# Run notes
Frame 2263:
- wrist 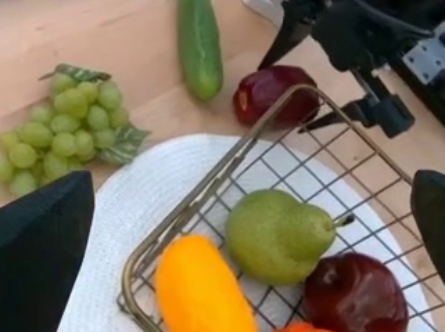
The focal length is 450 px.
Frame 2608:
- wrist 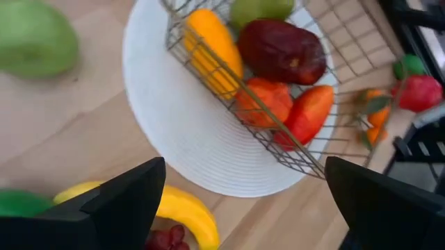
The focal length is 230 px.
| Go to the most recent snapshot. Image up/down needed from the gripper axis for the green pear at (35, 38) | up |
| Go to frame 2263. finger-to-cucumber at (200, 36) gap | 365 millimeters |
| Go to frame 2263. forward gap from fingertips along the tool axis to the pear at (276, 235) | 195 millimeters |
